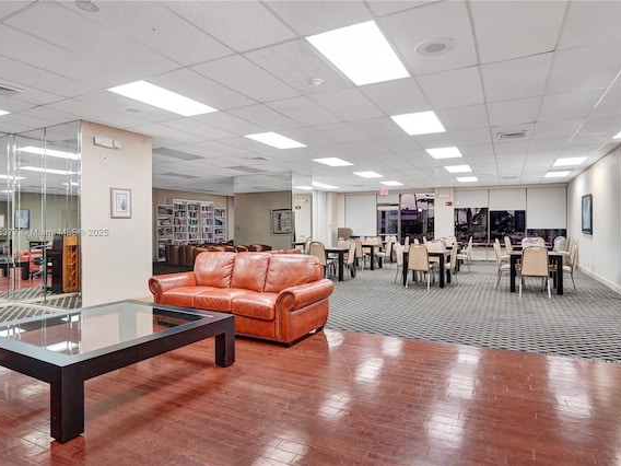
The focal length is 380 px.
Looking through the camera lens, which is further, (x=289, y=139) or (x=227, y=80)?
(x=289, y=139)

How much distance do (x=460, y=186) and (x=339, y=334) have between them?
10.9 meters

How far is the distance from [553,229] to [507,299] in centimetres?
798

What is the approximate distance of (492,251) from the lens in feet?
44.1

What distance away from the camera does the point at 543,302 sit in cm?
610

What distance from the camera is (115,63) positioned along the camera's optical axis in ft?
11.5

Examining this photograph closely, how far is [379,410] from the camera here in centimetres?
248

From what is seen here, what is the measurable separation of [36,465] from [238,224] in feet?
36.6

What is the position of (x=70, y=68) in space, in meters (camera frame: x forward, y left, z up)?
(3.60, 2.23, 1.53)

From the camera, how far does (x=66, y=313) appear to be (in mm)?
3705

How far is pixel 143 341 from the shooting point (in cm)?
260

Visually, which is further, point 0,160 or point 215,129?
point 0,160

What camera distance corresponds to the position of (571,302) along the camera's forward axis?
19.9 feet

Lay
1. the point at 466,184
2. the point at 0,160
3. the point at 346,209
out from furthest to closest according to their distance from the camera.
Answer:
the point at 346,209, the point at 466,184, the point at 0,160

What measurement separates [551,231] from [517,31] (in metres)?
12.0

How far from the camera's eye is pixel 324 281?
442 centimetres

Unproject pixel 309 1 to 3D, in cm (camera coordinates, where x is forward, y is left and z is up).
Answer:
(250, 0, 152)

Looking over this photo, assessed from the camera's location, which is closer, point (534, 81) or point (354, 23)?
point (354, 23)

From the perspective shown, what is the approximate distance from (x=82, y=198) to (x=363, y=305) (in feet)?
14.3

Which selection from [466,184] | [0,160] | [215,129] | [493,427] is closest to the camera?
[493,427]

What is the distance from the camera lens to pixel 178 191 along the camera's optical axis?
48.6 ft

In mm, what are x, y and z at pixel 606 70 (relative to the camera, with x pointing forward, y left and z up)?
(3527, -2781, 1527)

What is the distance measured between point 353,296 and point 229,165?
4390 mm
